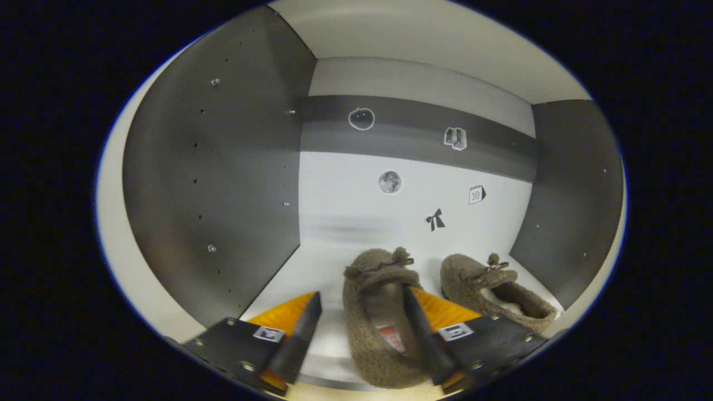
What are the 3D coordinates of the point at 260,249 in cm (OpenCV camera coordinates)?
(-13.1, 7.0, 20.5)

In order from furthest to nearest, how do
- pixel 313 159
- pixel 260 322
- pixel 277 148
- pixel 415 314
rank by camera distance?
pixel 313 159 > pixel 277 148 > pixel 415 314 > pixel 260 322

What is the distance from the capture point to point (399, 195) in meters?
0.31

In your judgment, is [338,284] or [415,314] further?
[338,284]

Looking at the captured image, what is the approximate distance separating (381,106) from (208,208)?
30.1cm

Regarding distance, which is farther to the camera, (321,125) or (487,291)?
(321,125)

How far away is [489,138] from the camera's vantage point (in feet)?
0.84

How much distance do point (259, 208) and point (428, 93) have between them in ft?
1.14

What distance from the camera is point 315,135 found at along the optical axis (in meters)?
0.29

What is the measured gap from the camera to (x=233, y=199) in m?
0.15

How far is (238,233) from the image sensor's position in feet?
0.52

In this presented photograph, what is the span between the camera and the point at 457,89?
23.7cm

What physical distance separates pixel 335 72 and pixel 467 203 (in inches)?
15.06

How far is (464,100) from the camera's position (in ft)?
0.80

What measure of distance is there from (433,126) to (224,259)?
1.219 feet

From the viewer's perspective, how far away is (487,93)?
0.742 ft

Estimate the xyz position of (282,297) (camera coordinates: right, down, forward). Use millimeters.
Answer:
(-112, 158, 211)

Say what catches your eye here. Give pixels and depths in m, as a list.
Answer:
- white shelf (323, 267): 0.298 m
